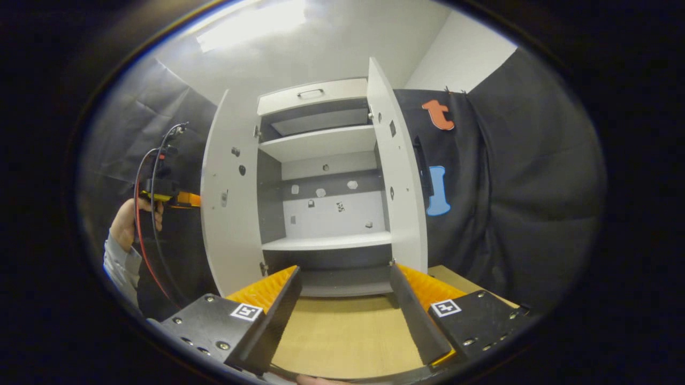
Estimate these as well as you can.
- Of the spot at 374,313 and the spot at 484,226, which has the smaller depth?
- The spot at 374,313 is the nearer one.
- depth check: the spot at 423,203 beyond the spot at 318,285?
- No
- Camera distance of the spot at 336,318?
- The spot at 336,318 sits about 48.0 cm away.
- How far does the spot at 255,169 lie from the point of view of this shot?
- It's about 58.9 cm away.
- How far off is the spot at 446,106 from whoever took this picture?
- Around 87.8 cm.
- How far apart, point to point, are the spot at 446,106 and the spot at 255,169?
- 124.3 cm or so.
